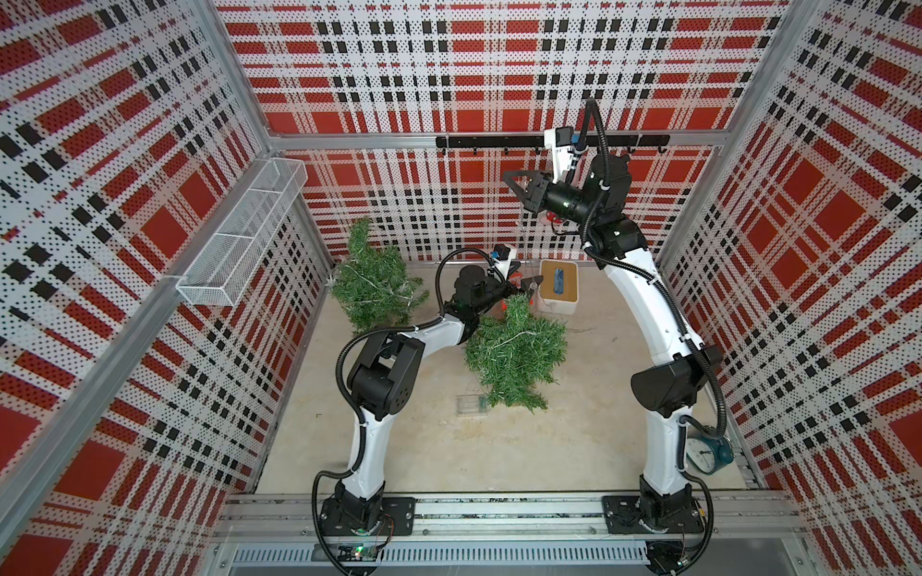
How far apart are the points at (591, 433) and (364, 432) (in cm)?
55.9
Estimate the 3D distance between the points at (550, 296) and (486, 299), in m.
0.319
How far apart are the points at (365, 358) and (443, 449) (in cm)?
39.0
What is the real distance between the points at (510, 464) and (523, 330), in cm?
33.9
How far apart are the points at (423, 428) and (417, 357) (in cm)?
38.8
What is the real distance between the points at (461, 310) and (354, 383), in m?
0.303
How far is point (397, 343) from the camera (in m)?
0.602
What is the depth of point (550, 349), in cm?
70.3
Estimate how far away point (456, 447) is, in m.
0.847
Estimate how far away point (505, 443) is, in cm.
85.4
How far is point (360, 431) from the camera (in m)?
0.578
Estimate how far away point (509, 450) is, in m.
0.846
